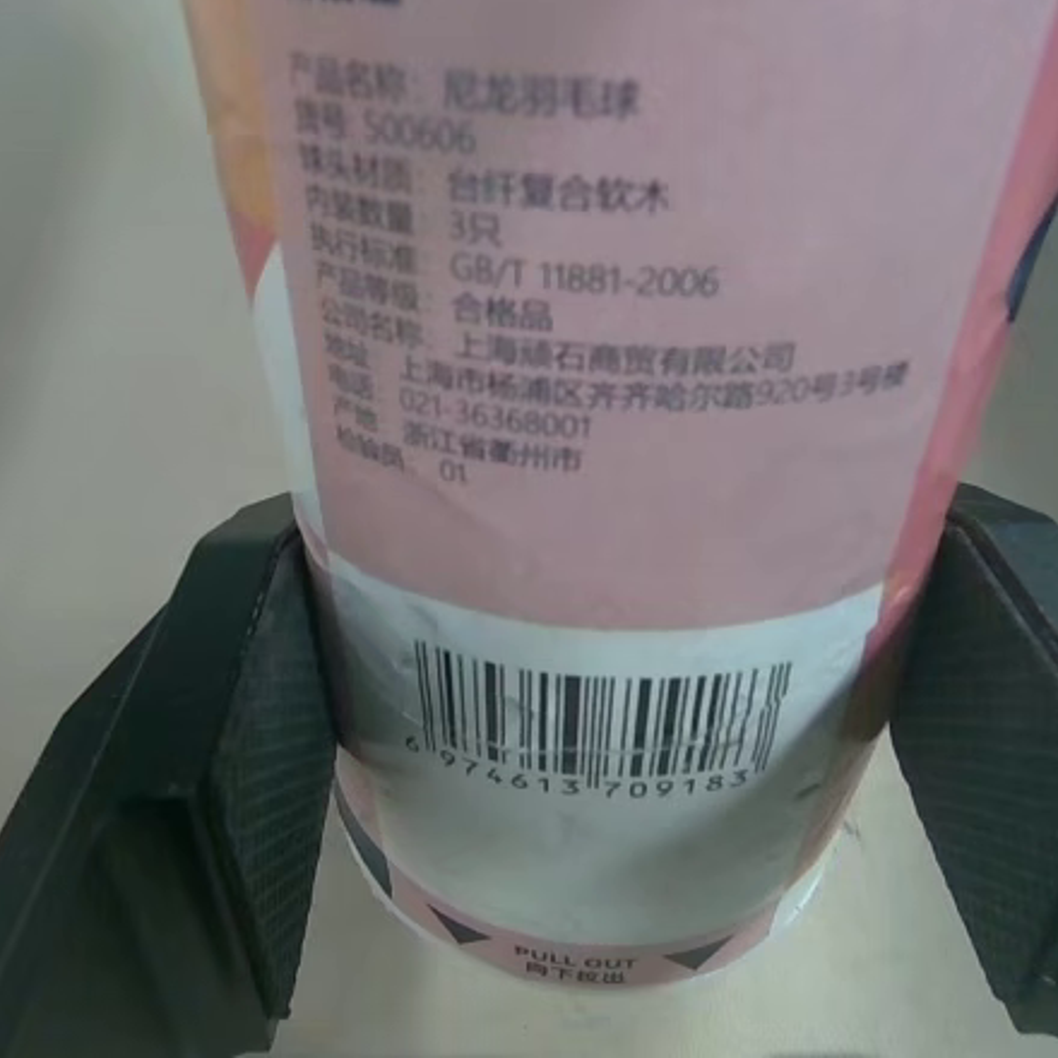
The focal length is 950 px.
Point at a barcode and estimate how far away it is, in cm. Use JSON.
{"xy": [506, 715], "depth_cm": 6.6}
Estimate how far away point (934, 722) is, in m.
0.076
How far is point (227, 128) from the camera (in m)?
0.059
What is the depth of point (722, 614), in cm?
6.1
